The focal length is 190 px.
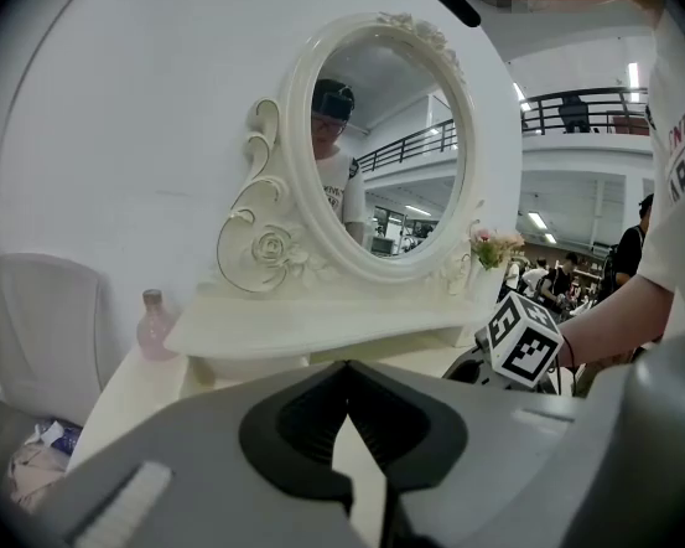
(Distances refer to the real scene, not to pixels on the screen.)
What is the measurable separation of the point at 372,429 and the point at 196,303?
29.6 centimetres

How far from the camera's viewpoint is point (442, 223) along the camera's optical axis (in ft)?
1.56

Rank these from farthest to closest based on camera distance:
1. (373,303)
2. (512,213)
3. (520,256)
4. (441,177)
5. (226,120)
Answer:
(441,177)
(512,213)
(520,256)
(373,303)
(226,120)

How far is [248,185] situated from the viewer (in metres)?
0.25

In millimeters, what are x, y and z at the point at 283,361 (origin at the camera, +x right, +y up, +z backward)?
(-76, -111, -221)

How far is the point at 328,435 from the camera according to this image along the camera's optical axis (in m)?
0.08

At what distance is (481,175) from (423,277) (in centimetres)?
36.4

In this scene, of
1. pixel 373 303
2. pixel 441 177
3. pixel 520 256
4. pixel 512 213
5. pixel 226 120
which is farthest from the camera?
pixel 441 177

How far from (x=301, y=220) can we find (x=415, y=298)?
0.34m

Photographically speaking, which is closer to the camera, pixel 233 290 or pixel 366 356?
pixel 233 290

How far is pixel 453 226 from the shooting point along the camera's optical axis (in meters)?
0.46

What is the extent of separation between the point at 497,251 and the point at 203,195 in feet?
2.47

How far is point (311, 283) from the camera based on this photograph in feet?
1.11

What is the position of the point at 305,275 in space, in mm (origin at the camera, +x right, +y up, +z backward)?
(-66, -3, -330)

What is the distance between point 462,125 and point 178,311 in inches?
32.91

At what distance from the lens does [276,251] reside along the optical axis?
277mm

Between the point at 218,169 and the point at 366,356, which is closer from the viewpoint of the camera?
the point at 218,169

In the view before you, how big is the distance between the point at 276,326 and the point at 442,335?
42.1 cm

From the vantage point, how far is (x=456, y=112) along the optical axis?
392 millimetres

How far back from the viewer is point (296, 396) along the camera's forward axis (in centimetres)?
6.7

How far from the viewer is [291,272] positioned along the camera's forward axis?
0.32 meters

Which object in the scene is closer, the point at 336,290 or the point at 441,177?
the point at 336,290

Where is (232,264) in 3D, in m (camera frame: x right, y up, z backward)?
(-0.173, 0.014, -0.270)
